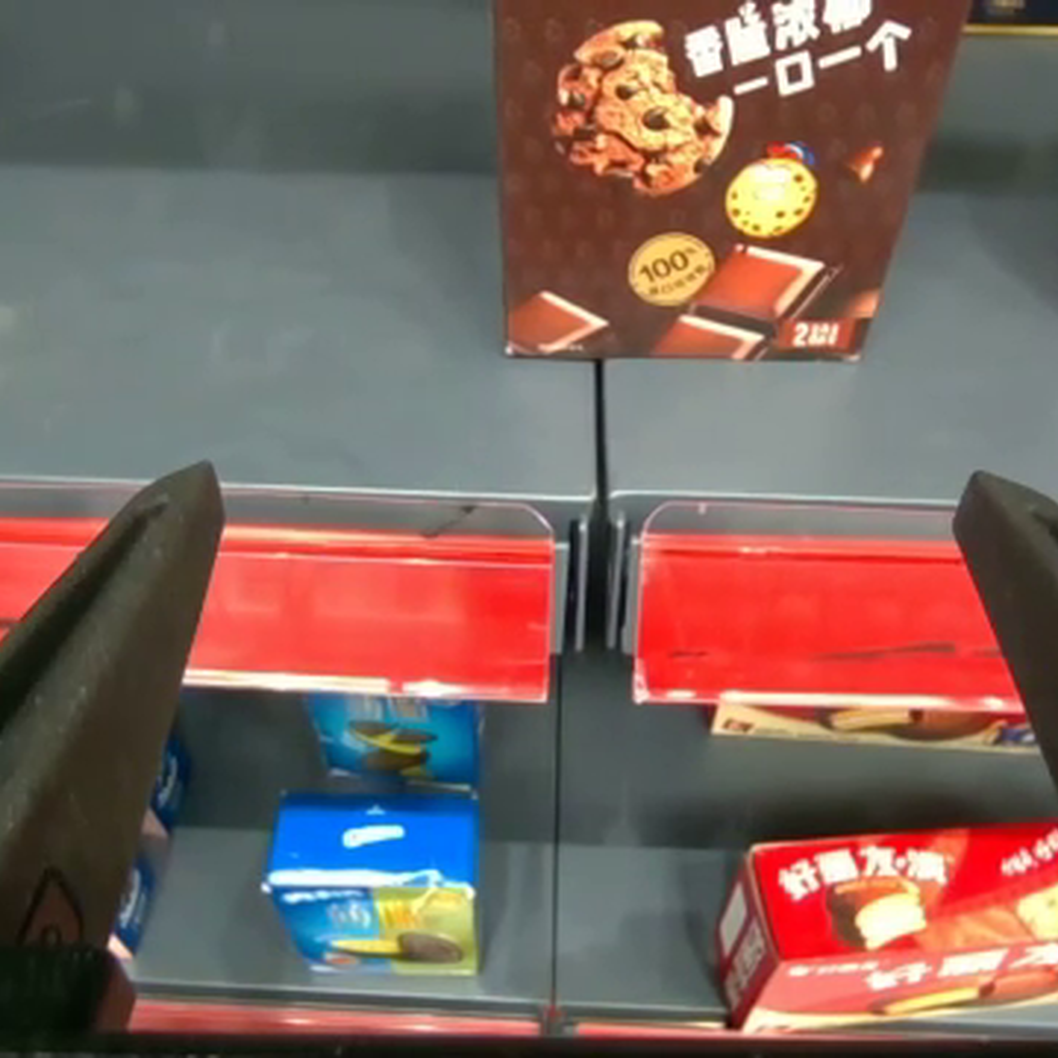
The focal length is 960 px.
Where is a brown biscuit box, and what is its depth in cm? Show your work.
Location: (724, 174)
Edge pixels: (501, 180), (915, 180)
Span in the image = 915 − 501 = 414 px
Physical span ≈ 9.3 cm
Distance = focal length × physical span / span in the image = 960 × 9.3 / 414 = 21.6 cm
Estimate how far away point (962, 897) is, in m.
0.478
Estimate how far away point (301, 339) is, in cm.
25.8
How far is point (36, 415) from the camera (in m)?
0.241
